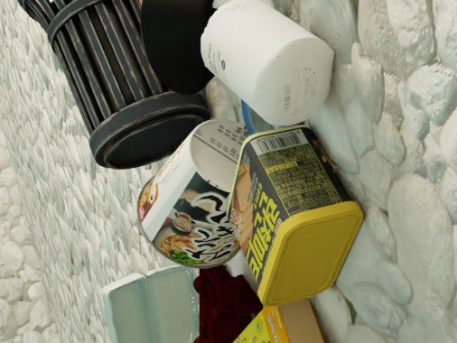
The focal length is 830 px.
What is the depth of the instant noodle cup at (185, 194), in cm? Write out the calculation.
Edges: (206, 120), (205, 268)
True size ≈ 15.0 cm
Size in the image = √((206 - 205)² + (268 - 120)²) = 148 px
Depth = focal length × true size / size in the image = 830 × 15.0 / 148 = 84.1 cm
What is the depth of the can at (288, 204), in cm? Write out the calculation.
Edges: (296, 125), (296, 301)
True size ≈ 15.4 cm
Size in the image = 301 - 125 = 176 px
Depth = focal length × true size / size in the image = 830 × 15.4 / 176 = 72.6 cm
